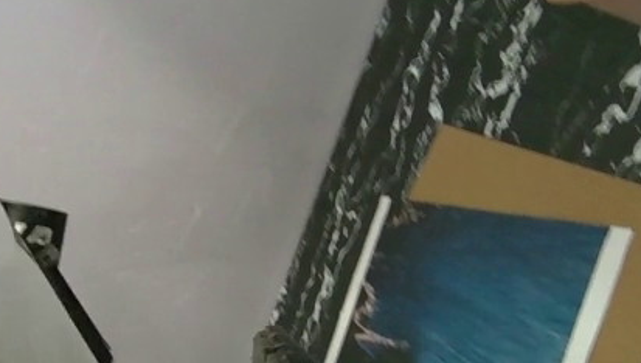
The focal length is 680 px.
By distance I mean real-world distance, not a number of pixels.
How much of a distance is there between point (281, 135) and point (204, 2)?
0.188m

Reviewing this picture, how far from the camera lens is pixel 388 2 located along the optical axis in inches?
35.21

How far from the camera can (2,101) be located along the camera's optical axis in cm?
71.3

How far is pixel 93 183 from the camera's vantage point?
771mm

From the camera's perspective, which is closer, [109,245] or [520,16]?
[520,16]

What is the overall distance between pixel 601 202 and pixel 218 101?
1.494 ft

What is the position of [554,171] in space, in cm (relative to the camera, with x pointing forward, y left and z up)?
(58.0, -18.1, 0.6)

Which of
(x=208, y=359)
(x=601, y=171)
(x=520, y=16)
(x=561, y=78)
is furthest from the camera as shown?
(x=208, y=359)

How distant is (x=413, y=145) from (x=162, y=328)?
0.379 meters

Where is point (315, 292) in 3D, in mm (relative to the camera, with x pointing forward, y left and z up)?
(810, 7, -133)

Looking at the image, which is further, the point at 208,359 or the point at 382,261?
the point at 208,359

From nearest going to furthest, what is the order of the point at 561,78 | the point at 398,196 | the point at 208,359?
1. the point at 561,78
2. the point at 398,196
3. the point at 208,359

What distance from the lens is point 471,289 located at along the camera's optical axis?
1.977 ft

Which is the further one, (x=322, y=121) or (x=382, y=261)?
(x=322, y=121)

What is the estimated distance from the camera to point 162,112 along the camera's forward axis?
79.9 centimetres

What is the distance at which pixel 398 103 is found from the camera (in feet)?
2.625

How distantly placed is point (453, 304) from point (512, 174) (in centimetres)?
12.1

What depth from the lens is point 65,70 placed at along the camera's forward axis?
0.742 meters

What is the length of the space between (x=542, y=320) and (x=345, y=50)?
0.476m

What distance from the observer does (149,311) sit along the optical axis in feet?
2.695

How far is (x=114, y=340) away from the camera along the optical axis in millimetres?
806

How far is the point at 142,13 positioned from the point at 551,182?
0.474 m

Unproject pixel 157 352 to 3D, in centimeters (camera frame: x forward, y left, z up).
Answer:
(83.3, 20.9, -22.0)
